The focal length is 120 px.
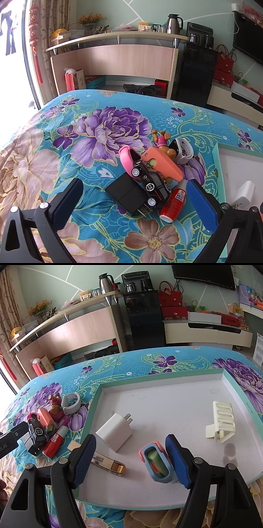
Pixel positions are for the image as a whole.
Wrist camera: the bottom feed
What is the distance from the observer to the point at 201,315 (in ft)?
3.16

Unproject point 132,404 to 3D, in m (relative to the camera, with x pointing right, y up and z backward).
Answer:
(0.001, -0.015, -0.242)

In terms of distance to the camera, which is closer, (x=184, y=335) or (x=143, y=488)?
(x=143, y=488)

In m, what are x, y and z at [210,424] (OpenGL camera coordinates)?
(0.129, -0.043, -0.171)

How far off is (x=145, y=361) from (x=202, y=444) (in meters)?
0.27

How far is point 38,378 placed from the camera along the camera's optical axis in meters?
0.48

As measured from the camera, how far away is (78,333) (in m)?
1.27

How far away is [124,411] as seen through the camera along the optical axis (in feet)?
0.76

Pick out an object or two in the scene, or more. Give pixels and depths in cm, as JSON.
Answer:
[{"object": "cream clip", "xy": [222, 421], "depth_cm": 12.0}, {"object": "shallow white tray", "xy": [231, 384], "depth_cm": 19.8}, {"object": "blue-pink case", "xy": [157, 462], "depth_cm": 9.9}, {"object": "gold tube", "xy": [109, 464], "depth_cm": 13.8}, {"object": "white charger", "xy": [113, 432], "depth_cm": 15.7}]

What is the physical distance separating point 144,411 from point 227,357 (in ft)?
1.06

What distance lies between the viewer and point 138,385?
264mm

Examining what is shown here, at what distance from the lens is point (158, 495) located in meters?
0.12

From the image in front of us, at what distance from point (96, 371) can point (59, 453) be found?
257 millimetres

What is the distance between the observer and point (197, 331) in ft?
3.42

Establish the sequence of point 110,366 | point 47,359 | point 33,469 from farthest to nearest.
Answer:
point 47,359
point 110,366
point 33,469

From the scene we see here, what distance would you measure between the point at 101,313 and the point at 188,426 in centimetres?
140.3

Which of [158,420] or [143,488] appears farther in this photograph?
[158,420]

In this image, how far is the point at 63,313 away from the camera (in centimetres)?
96.7
